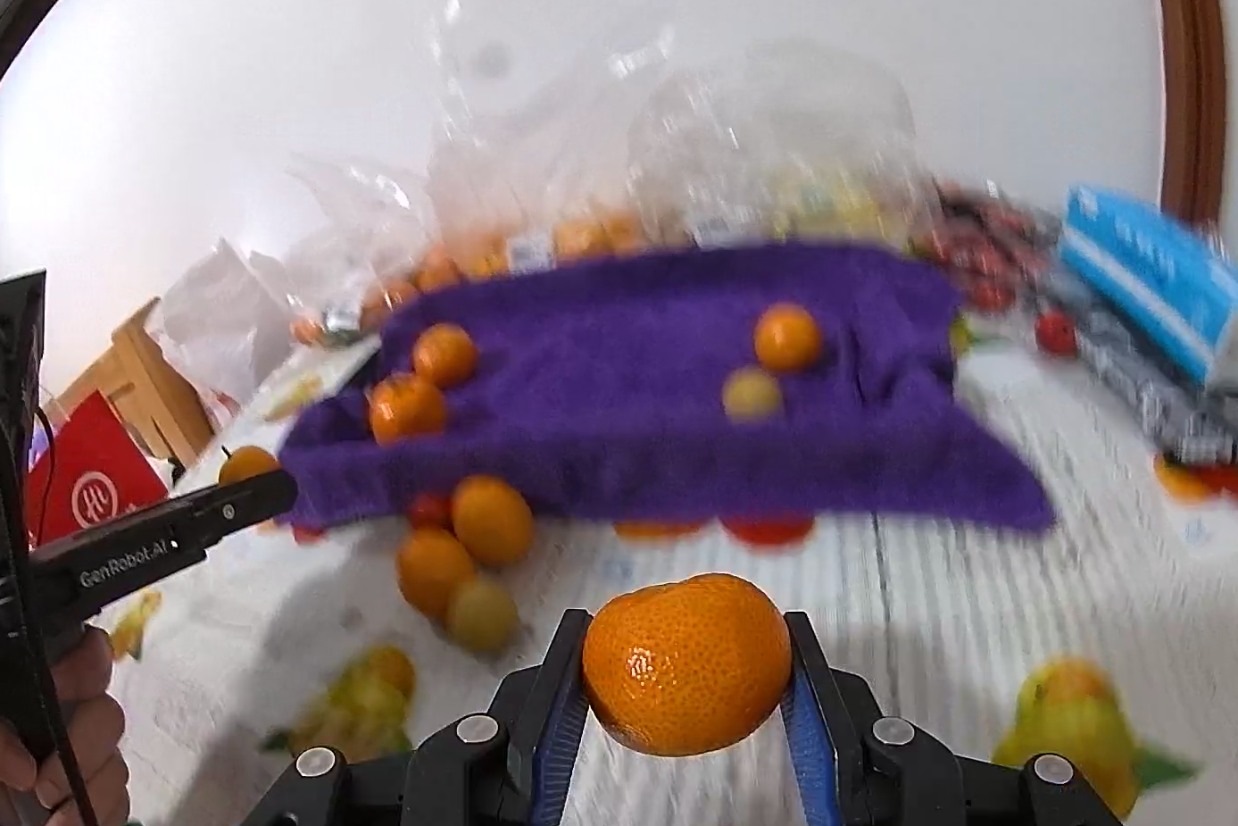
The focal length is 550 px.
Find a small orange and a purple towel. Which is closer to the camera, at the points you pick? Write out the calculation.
Small orange: pixel (786, 336), depth: about 25.8 cm
Purple towel: pixel (885, 448), depth: about 18.7 cm
Comparison: 18.7 < 25.8
Closer: purple towel
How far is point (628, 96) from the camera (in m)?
0.311
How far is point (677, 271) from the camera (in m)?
0.354
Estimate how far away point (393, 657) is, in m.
0.187
